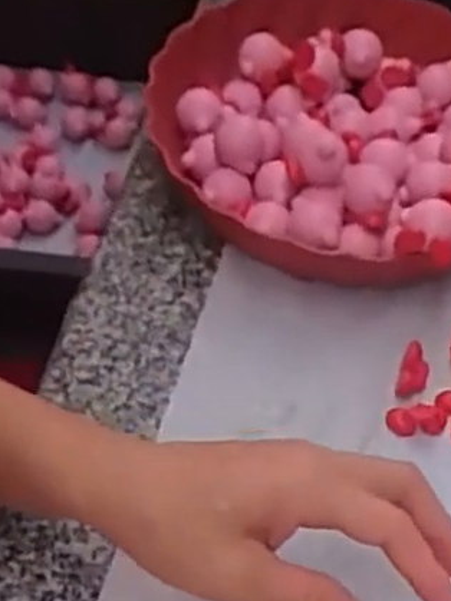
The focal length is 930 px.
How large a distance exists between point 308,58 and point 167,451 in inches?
13.33

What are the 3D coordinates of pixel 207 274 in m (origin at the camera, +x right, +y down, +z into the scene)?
(-0.010, -0.014, 0.541)

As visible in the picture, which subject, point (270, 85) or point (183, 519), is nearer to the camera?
point (183, 519)

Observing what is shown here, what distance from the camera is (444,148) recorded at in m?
0.554

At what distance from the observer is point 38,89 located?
1020mm

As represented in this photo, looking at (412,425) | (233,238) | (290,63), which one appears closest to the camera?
(412,425)

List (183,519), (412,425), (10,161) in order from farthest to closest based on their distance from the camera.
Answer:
1. (10,161)
2. (412,425)
3. (183,519)

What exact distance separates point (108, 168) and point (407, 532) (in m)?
0.715

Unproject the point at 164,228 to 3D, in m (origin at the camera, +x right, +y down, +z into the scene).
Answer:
(-0.036, -0.041, 0.566)

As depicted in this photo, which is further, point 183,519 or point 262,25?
point 262,25

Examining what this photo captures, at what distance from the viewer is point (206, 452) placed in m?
0.343

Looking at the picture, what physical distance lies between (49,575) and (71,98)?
71.1 centimetres

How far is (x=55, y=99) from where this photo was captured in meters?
1.017

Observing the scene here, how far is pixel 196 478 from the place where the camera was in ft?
1.076

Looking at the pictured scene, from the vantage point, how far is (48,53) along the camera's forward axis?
45.86 inches

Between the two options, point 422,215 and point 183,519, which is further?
point 422,215

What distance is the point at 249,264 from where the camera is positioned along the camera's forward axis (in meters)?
0.544

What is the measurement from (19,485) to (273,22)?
14.91 inches

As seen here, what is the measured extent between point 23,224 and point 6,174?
0.055 m

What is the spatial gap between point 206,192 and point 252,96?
0.314 ft

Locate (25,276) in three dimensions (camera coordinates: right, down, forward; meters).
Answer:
(-0.152, -0.017, 0.721)

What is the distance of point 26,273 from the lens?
72.2cm

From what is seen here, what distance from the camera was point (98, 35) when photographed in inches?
43.40
